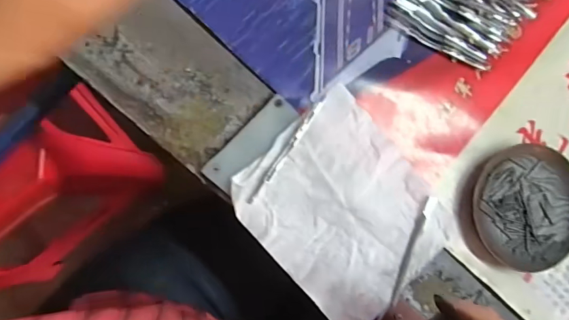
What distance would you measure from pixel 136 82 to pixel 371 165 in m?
0.216

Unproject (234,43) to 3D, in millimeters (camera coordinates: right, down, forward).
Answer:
(-43, -101, 375)

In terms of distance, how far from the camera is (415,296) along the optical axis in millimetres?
386

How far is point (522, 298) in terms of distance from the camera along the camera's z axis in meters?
0.397

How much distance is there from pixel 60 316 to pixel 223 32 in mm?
251

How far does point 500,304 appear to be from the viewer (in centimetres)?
39.4

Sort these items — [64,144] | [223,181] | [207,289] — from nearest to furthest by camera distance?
[223,181], [207,289], [64,144]

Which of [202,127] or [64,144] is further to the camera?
[64,144]

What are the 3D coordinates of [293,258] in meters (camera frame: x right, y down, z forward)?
(0.008, 0.084, 0.361)

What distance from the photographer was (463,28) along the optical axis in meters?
0.405

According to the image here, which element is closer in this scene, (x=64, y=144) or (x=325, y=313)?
(x=325, y=313)

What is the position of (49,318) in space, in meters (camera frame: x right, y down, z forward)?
(-0.131, 0.088, 0.236)

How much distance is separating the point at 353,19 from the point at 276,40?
0.252 ft

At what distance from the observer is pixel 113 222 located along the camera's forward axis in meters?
0.858

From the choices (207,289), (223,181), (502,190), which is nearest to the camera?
(223,181)

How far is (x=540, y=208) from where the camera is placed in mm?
409

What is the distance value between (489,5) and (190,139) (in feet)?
1.000

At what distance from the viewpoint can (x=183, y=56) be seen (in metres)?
0.371

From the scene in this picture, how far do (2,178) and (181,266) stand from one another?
0.792 feet

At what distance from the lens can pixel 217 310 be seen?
441 millimetres

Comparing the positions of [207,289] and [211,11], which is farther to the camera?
[207,289]

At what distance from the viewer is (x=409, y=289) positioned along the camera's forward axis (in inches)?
15.17

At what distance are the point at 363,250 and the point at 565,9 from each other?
13.14 inches
